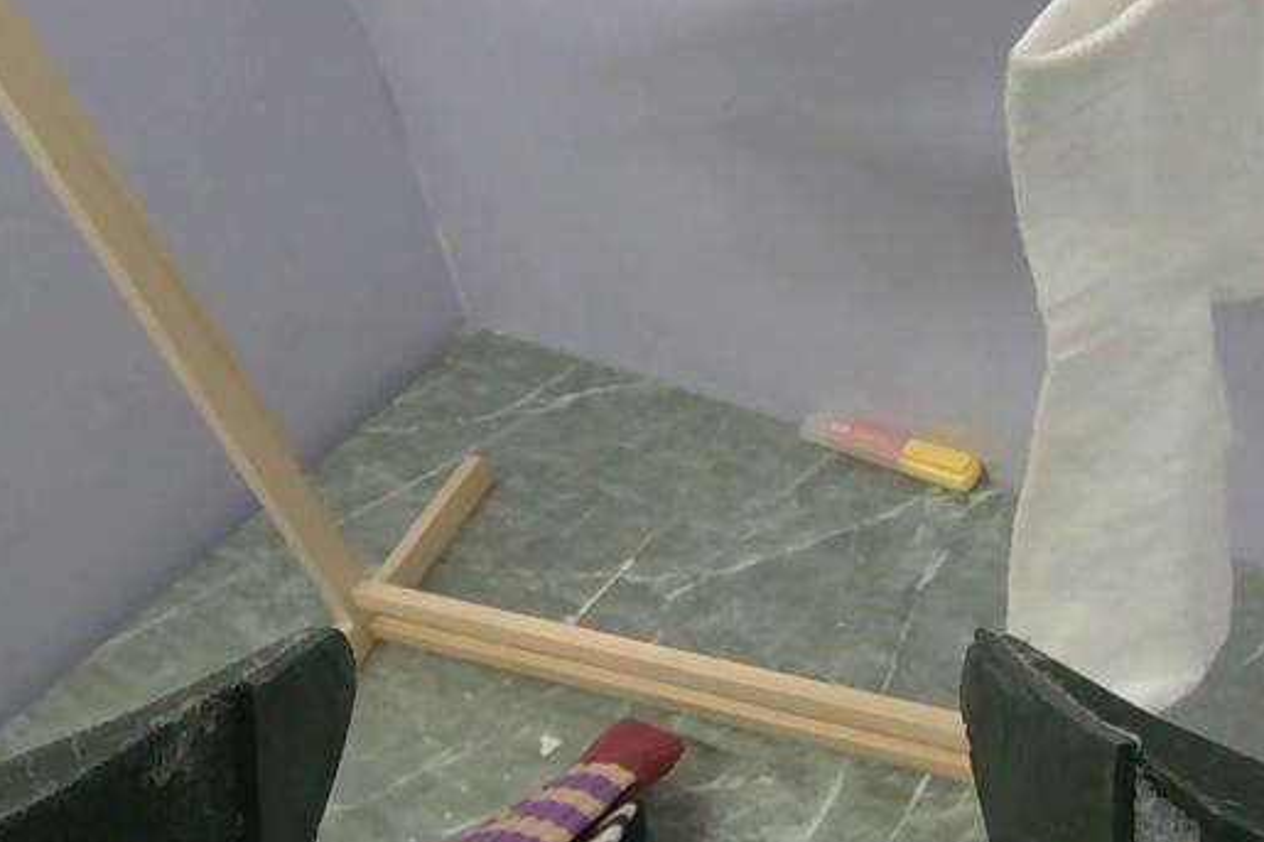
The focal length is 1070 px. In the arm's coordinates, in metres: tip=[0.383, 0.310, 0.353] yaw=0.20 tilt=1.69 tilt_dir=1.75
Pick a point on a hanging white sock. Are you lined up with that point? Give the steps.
Hanging white sock: at (1159, 308)
Spot straight below the gripper: below the picture
Error right in the picture ≈ 0.106 m
Error up in the picture ≈ 0.115 m
Picture right, in the arm's axes = (cos(yaw), sin(yaw)) = (cos(0.20), sin(0.20)) = (0.980, 0.199)
Picture up, in the arm's axes = (-sin(yaw), cos(yaw)) = (-0.199, 0.980)
Move = error right * picture right + error up * picture up = 0.106 * (0.980, 0.199) + 0.115 * (-0.199, 0.980) = (0.081, 0.134) m
Goal = tip + move = (0.383, 0.310) + (0.081, 0.134) = (0.464, 0.444) m
Distance to move = sqrt(0.081^2 + 0.134^2) = 0.157 m
Lined up (within 0.02 m)? 0.157 >= 0.02, so no
